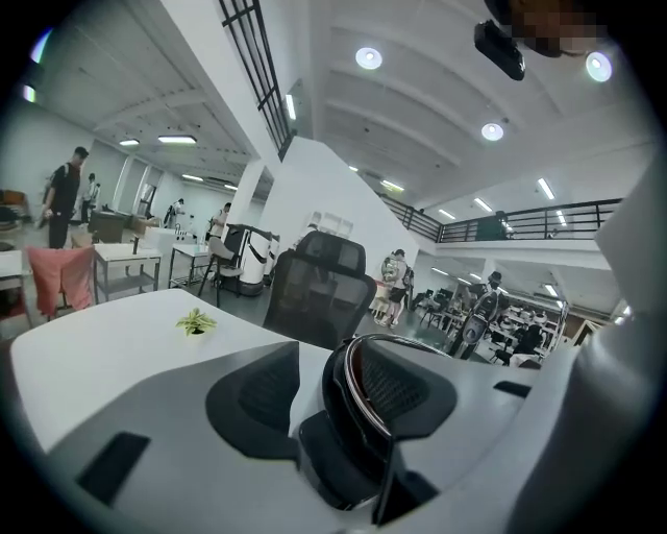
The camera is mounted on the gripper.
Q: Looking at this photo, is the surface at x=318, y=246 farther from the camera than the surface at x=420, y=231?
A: no
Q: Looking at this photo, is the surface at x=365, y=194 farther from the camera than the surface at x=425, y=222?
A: no
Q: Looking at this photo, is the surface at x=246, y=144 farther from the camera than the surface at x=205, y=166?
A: no
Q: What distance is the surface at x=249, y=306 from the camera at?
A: approximately 6.9 feet
